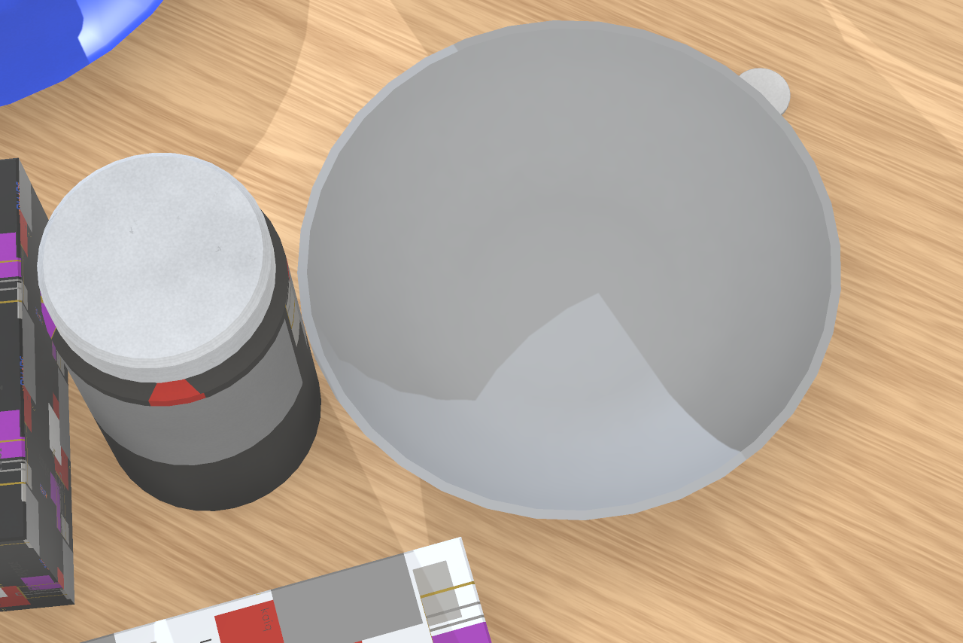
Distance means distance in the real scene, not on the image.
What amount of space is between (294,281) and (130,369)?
0.148 metres

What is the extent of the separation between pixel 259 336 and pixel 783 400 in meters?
0.169

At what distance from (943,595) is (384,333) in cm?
19.2

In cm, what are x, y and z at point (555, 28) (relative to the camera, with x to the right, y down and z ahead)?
(2.4, -9.5, 74.5)

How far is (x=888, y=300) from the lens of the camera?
2.446 ft

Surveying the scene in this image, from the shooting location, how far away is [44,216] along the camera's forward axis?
72.8cm

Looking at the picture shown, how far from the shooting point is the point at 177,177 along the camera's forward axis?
2.058 ft

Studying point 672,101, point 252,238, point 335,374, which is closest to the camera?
point 252,238

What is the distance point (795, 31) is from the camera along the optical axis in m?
0.783

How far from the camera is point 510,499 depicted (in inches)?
27.19

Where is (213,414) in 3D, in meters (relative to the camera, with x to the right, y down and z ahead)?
(-0.075, 0.026, 0.642)

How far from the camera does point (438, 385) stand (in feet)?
2.399

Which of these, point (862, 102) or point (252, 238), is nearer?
point (252, 238)

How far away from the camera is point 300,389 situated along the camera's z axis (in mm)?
685

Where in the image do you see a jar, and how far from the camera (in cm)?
(181,329), 61.1 cm

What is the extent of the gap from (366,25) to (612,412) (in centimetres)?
16.4

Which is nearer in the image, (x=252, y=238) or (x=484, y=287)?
(x=252, y=238)

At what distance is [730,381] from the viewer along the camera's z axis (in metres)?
0.724
